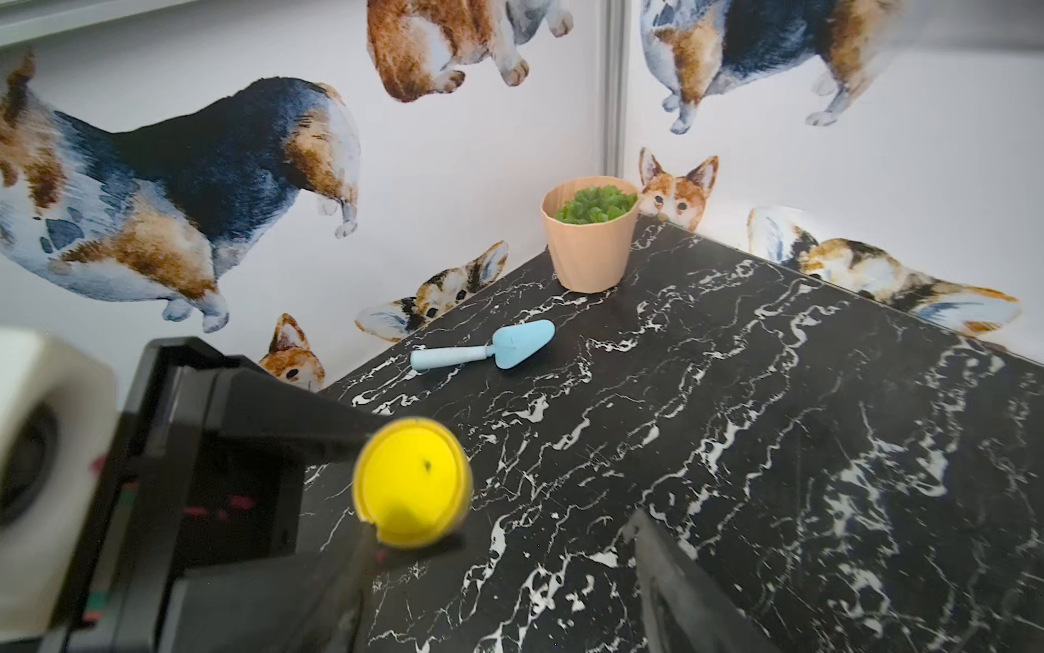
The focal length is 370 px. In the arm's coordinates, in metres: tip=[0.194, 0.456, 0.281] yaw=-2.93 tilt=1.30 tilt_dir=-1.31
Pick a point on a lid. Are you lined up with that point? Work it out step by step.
Lid: at (411, 485)
Where the gripper would land if lowered straight down: below the image
Gap right in the image ≈ -0.025 m
Gap up in the image ≈ 0.009 m
Image right, in the arm's axes = (cos(yaw), sin(yaw)) = (cos(-2.93), sin(-2.93)) = (-0.978, -0.210)
Image up, in the arm's axes = (-sin(yaw), cos(yaw)) = (0.210, -0.978)
Move = gap right × image right + gap up × image up = -0.025 × (-0.978, -0.210) + 0.009 × (0.210, -0.978) = (0.026, -0.004) m
Goal = tip + move = (0.194, 0.456) + (0.026, -0.004) = (0.220, 0.452) m
Distance to move = √(0.026² + (-0.004)²) = 0.026 m
Lined up (within 0.02 m)? 0.026 ≥ 0.02, so no
